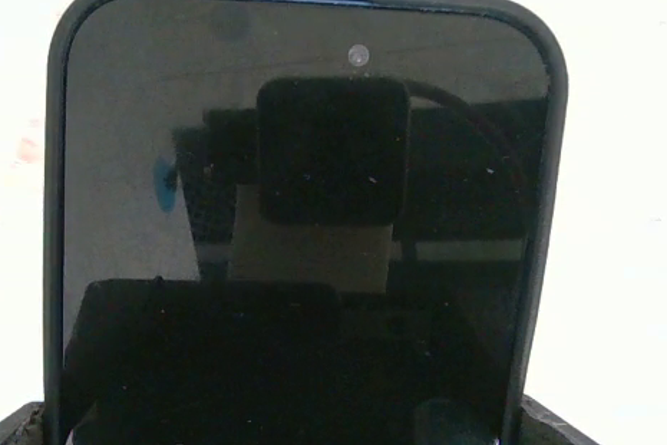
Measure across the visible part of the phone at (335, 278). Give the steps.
Actual span ~ 8.3 cm
Endpoints: (46, 276), (541, 281)
Apparent span = sqrt((541 - 46)**2 + (281 - 276)**2) = 495 px
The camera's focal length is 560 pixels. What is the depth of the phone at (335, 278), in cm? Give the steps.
Distance = focal length * actual span / apparent span = 560 * 8.3 / 495 = 9.4 cm
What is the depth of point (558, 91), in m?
0.087
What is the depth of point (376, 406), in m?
0.093
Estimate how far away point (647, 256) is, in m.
0.278
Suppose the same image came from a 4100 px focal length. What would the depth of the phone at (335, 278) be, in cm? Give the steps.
Distance = focal length * actual span / apparent span = 4100 * 8.3 / 495 = 68.7 cm
